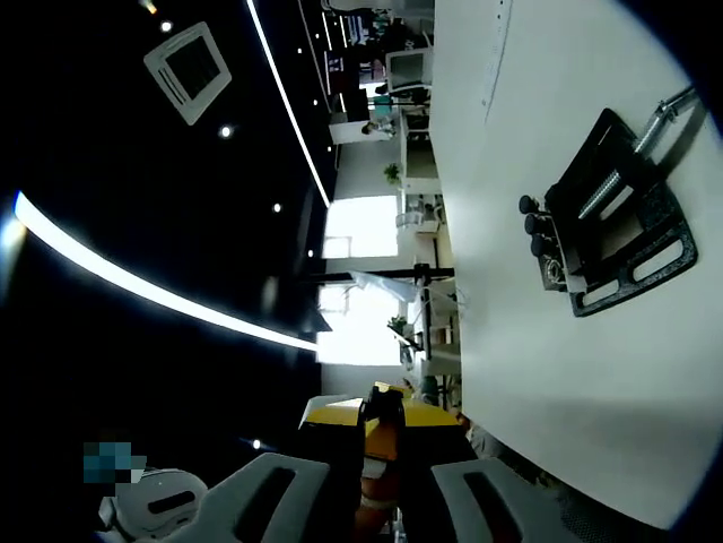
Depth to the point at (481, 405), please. 44.2 centimetres
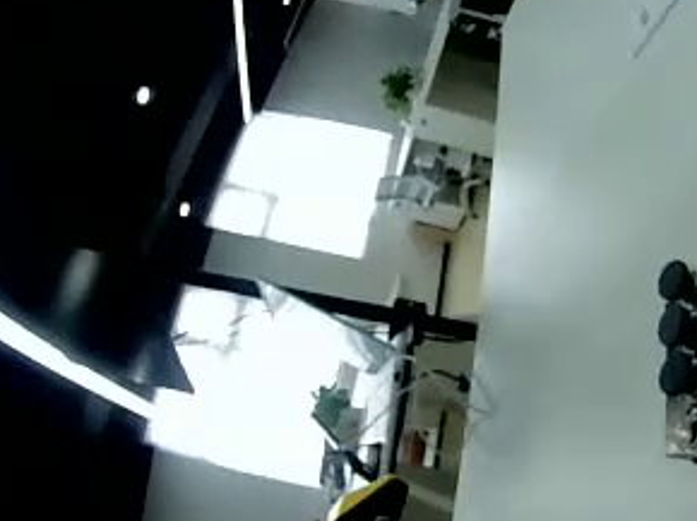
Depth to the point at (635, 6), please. 39.1 centimetres
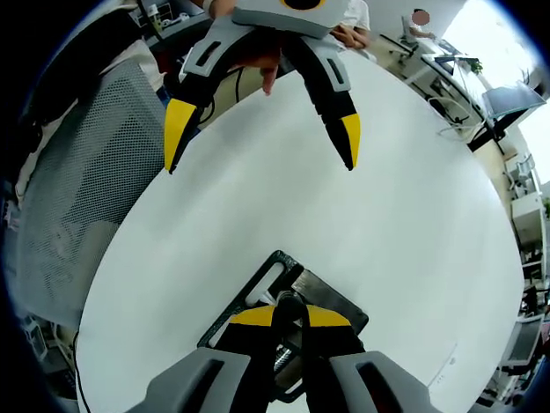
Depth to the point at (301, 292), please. 14.0 centimetres
